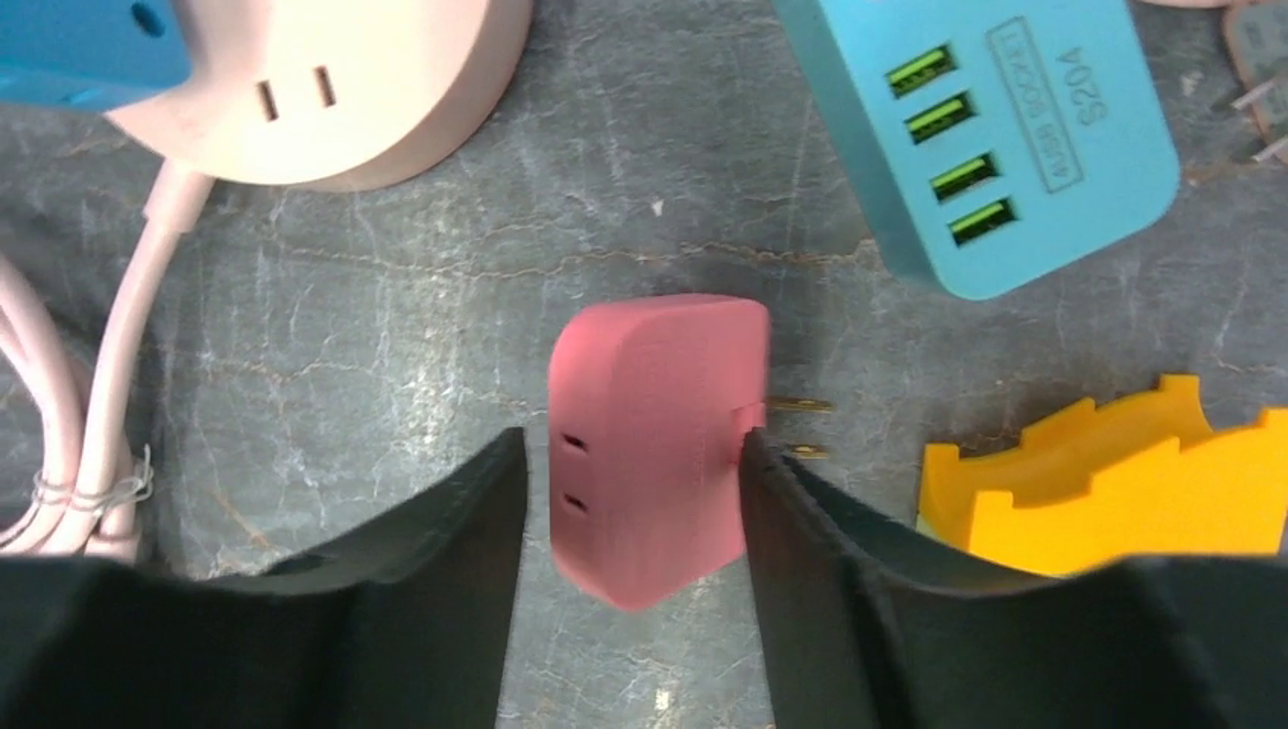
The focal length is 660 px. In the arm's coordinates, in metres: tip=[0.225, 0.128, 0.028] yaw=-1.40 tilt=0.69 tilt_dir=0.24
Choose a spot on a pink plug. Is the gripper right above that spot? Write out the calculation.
Pink plug: pixel (653, 441)
Spot straight below the gripper: (633, 440)
Offset right in the picture ~ 0.005 m
Offset up in the picture ~ 0.006 m
Picture right, in the arm's axes = (cos(yaw), sin(yaw)) = (cos(-1.40), sin(-1.40)) = (0.170, -0.985)
Picture up, in the arm's axes = (-sin(yaw), cos(yaw)) = (0.985, 0.170)
Move = offset right * picture right + offset up * picture up = 0.005 * (0.170, -0.985) + 0.006 * (0.985, 0.170) = (0.007, -0.004) m
Goal = tip + move = (0.225, 0.128) + (0.007, -0.004) = (0.232, 0.124) m
Distance to move = sqrt(0.007**2 + (-0.004)**2) = 0.008 m
Lined up (within 0.02 m)? 0.008 < 0.02, so yes
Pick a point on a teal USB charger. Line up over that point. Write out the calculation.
Teal USB charger: pixel (988, 137)
Spot straight below the gripper: (633, 440)
Offset right in the picture ~ 0.069 m
Offset up in the picture ~ 0.064 m
Picture right, in the arm's axes = (cos(yaw), sin(yaw)) = (cos(-1.40), sin(-1.40)) = (0.170, -0.985)
Picture up, in the arm's axes = (-sin(yaw), cos(yaw)) = (0.985, 0.170)
Move = offset right * picture right + offset up * picture up = 0.069 * (0.170, -0.985) + 0.064 * (0.985, 0.170) = (0.075, -0.057) m
Goal = tip + move = (0.225, 0.128) + (0.075, -0.057) = (0.300, 0.071) m
Distance to move = sqrt(0.075**2 + (-0.057)**2) = 0.094 m
Lined up before moving (within 0.02 m)? 0.094 >= 0.02, so no
